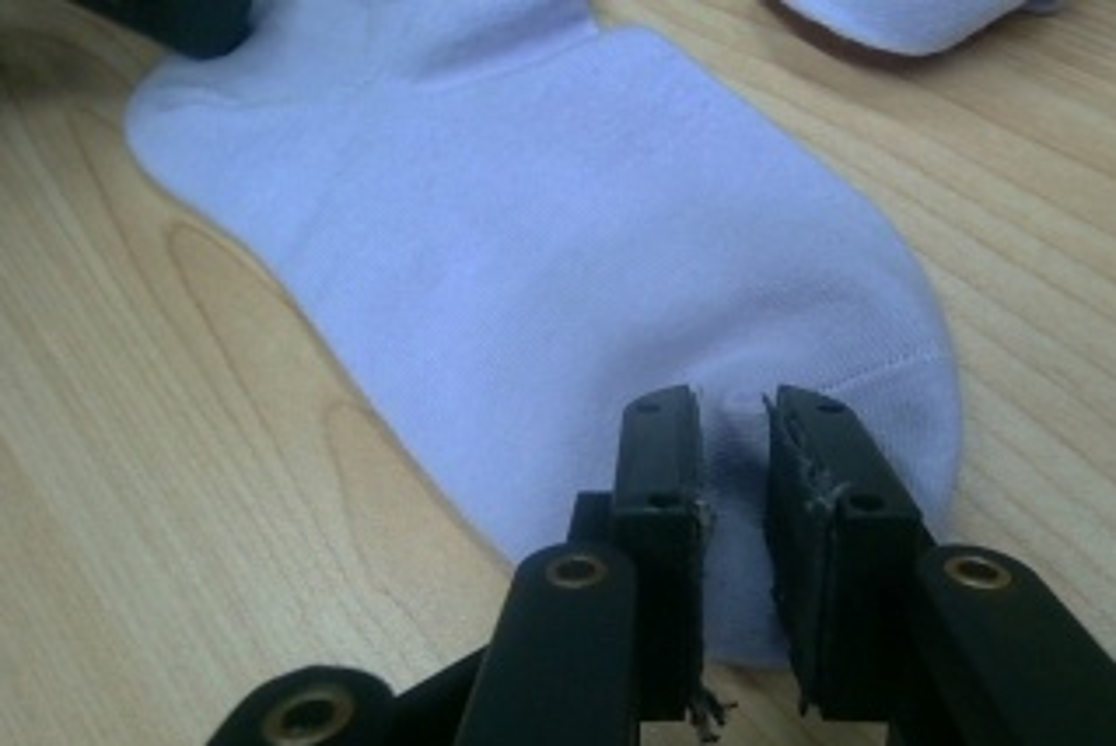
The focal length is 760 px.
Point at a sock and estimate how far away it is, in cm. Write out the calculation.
Location: (551, 236)
Edge pixels: (400, 434), (750, 111)
Size in the image = √((750 − 400)² + (434 − 111)²) = 476 px
True size ≈ 8.0 cm
Depth = focal length × true size ÷ size in the image = 760 × 8.0 ÷ 476 = 12.8 cm
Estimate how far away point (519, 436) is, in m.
0.106
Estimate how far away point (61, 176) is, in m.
0.162
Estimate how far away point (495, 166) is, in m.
0.141
